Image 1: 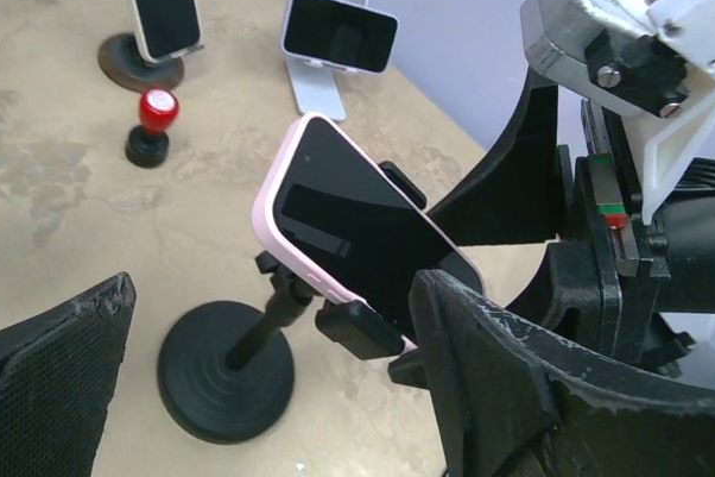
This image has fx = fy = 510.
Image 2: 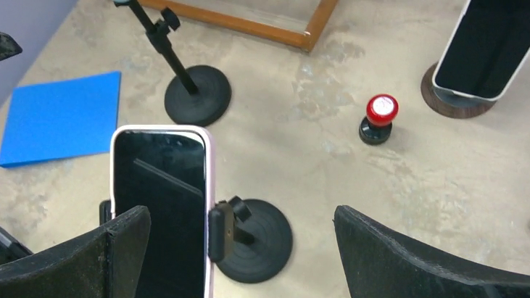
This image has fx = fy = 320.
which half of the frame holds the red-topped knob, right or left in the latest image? right
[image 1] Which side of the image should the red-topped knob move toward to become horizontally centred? right
